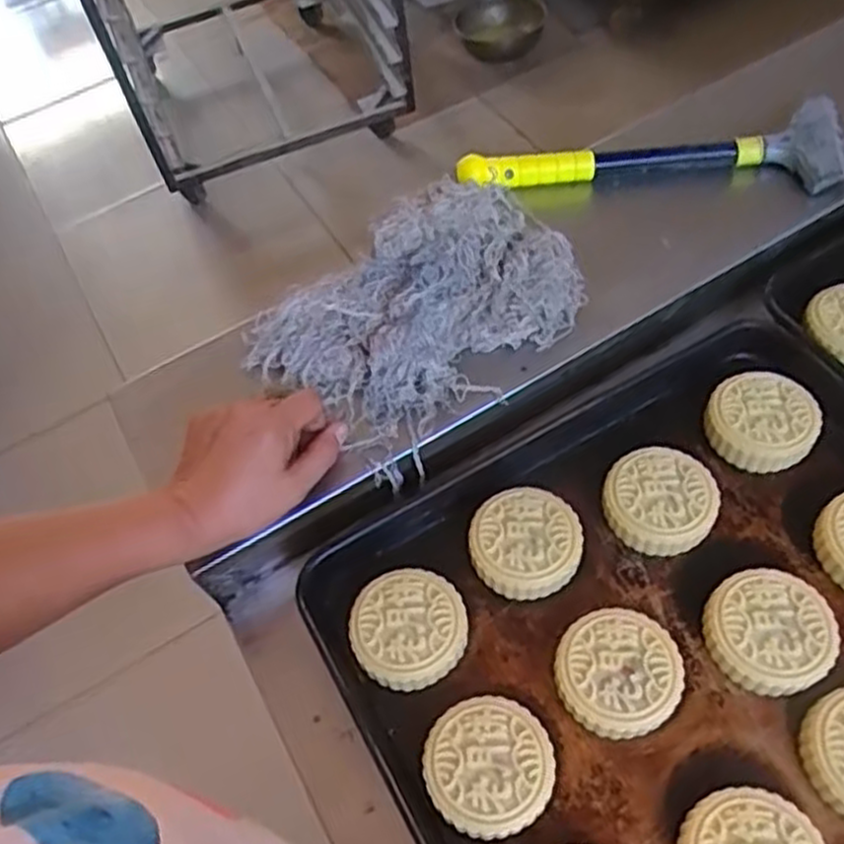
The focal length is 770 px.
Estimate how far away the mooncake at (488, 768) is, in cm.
42.9
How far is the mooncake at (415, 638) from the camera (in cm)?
47.5
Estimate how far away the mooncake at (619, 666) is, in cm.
45.5
